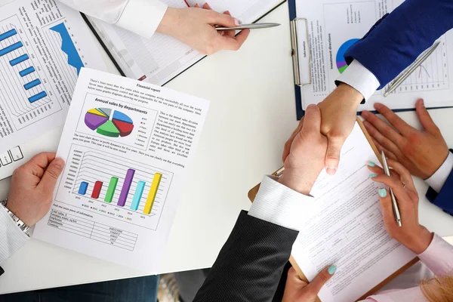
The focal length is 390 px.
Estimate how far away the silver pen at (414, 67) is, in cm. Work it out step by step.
Opposite edges: (383, 95), (439, 40)
Physical size parallel to the image plane ≈ 17.2 cm
Apparent size = √((439 − 383)² + (95 − 40)²) = 78 px
Depth = focal length × physical size / apparent size = 390 × 17.2 / 78 = 86.0 cm
